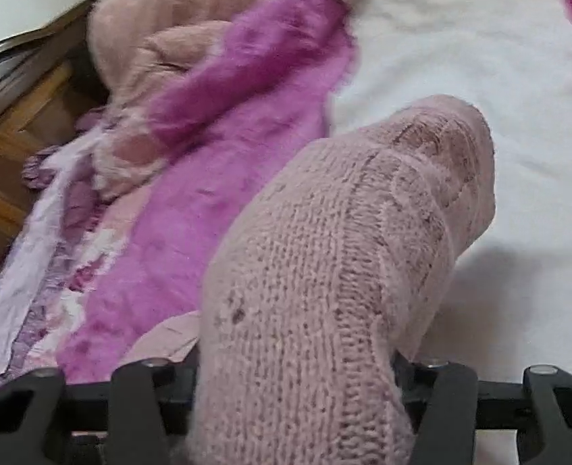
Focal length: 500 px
[request] In three-dimensional space, how far apart are the spot at (x=149, y=226) and the spot at (x=570, y=397)? Round it. Say it as you would aloud.
[reply] seventy-two centimetres
[request] Could you estimate how far the spot at (x=29, y=133) is from the camera? Round it. Say it as you would aloud.
[reply] one hundred forty-nine centimetres
[request] How much distance lies between the spot at (x=29, y=133) and the spot at (x=551, y=325), point to point? Round it. Say it as you would aloud.
[reply] one hundred sixty-five centimetres
[request] What distance is there between the spot at (x=452, y=351) and the spot at (x=529, y=340)? Round it. Say it as you would aloud.
[reply] four centimetres
[request] The spot at (x=149, y=226) or the spot at (x=570, y=397): which one is farther away from the camera?
[reply] the spot at (x=149, y=226)
[request] Give me the range from the camera to the spot at (x=452, y=351). Round it. Say it as you would aloud.
[reply] twenty-five centimetres
[request] Which is closer to where the photo was taken from, the spot at (x=551, y=325) or the spot at (x=458, y=286)?
[reply] the spot at (x=551, y=325)
